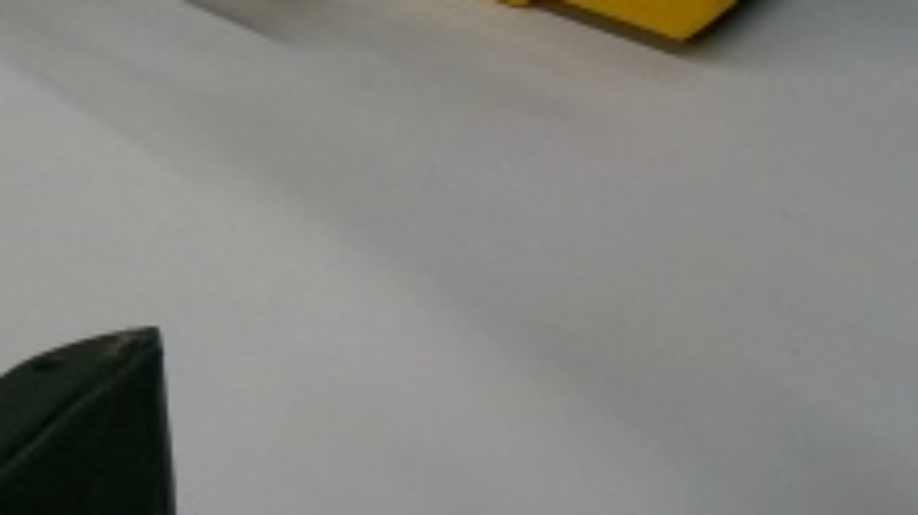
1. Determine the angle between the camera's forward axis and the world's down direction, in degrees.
About 46°.
